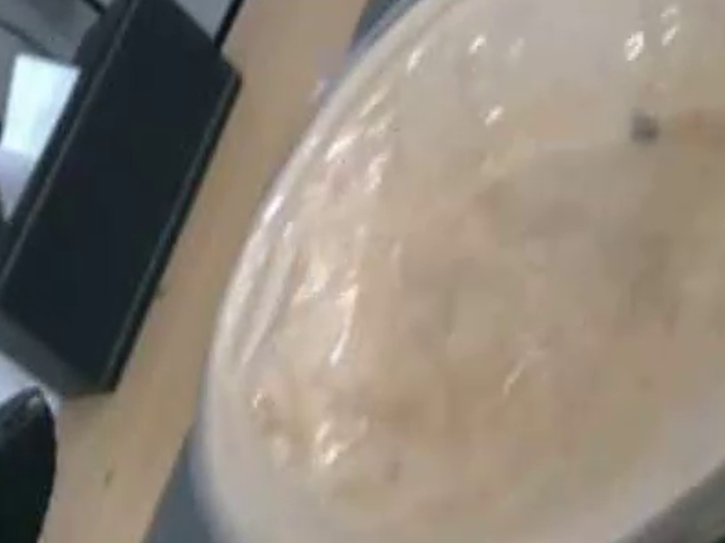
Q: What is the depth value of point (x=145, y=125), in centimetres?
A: 59.4 centimetres
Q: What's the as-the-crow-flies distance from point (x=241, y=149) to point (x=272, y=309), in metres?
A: 0.333 metres
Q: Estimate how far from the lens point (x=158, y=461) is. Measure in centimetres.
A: 45.5 centimetres
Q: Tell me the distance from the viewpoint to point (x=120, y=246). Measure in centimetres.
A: 57.5 centimetres
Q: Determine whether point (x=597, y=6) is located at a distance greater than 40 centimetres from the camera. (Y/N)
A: N
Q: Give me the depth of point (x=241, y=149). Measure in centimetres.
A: 57.6 centimetres
